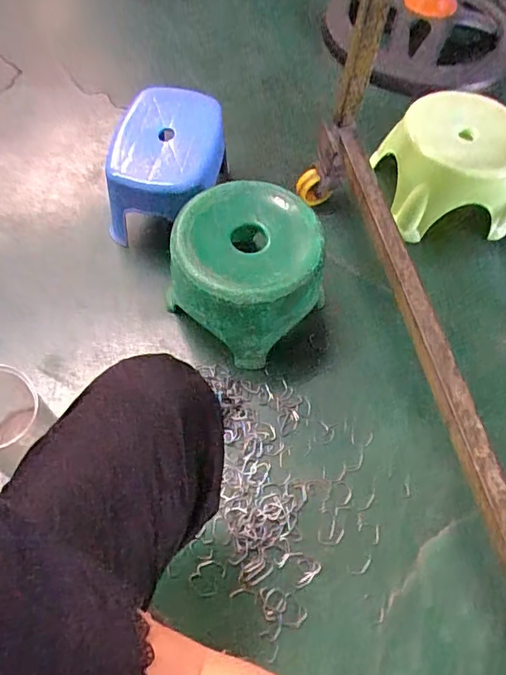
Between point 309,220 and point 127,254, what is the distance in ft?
1.03

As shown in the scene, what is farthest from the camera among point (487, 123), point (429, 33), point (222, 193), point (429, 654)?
point (429, 33)

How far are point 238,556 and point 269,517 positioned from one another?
0.06 meters

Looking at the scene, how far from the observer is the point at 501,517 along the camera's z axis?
532mm

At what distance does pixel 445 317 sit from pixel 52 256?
0.66 meters

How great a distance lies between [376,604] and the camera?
625 millimetres

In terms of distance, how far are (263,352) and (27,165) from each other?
1.880 ft

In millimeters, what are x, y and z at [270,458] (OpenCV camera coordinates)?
(25, 170, 706)

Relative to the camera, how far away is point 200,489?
1.325 feet

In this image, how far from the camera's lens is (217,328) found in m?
0.70

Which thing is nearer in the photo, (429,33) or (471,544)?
(471,544)

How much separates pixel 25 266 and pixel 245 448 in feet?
1.53

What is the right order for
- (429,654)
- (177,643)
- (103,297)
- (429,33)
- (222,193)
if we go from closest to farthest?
(177,643)
(429,654)
(222,193)
(103,297)
(429,33)

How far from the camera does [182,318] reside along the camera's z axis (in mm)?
796

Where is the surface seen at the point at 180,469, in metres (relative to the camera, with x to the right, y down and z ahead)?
(-0.058, 0.105, 0.402)

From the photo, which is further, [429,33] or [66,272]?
[429,33]

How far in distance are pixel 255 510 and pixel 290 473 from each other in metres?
0.07

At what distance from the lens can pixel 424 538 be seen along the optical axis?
2.188 ft

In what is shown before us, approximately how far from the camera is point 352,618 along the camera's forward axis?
2.027 feet

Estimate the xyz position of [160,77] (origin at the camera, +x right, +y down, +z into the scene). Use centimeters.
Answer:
(-16.3, -45.7, 88.9)

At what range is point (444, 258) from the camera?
3.019ft

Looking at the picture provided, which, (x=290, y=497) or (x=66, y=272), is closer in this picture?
(x=290, y=497)

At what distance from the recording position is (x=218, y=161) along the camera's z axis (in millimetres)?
1014
